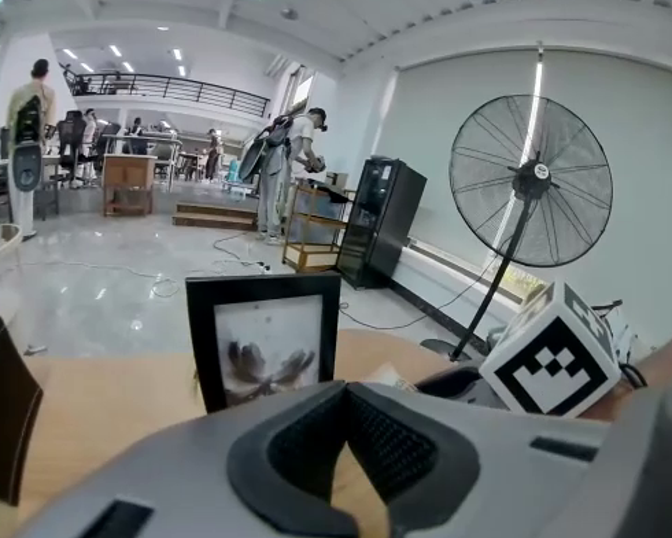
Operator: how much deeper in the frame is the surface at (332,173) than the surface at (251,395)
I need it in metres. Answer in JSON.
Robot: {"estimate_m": 2.60}
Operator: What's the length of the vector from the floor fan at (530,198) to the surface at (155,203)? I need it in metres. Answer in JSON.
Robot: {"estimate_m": 3.85}
